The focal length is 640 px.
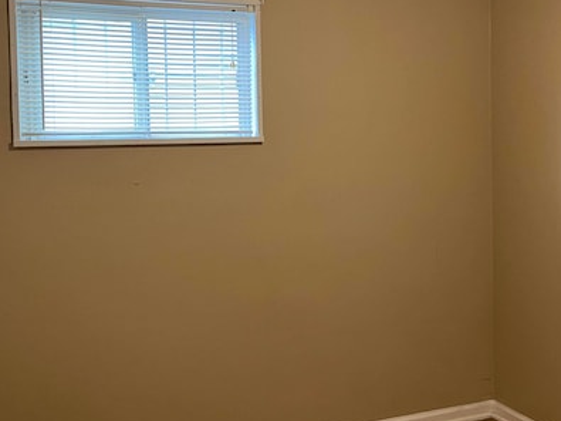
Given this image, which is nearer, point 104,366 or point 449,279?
point 104,366

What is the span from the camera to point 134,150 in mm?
2701

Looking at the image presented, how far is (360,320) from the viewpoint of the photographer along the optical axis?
317 cm

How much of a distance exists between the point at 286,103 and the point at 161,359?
49.6 inches

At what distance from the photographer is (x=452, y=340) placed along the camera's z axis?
337 cm

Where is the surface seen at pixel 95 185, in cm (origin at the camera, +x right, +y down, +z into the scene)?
(-76, -10, 266)

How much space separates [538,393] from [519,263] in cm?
63

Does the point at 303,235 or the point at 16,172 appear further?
the point at 303,235

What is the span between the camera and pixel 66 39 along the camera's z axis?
8.45ft

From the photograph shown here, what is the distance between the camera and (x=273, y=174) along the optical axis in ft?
9.63

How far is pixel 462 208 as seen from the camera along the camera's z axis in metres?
3.32

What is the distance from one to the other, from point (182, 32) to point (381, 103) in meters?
1.01

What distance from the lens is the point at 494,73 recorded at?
3.28 m

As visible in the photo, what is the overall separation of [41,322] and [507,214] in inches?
89.1

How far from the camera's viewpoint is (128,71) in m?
2.68

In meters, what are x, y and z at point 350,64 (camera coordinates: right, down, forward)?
(0.33, -0.69, 3.02)

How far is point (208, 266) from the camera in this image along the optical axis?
2.87 metres

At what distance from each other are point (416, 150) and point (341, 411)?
52.3 inches

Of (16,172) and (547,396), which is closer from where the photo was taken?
(16,172)

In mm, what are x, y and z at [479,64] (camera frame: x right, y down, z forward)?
(1030, -754, 3277)

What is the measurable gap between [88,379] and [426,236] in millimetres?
1723
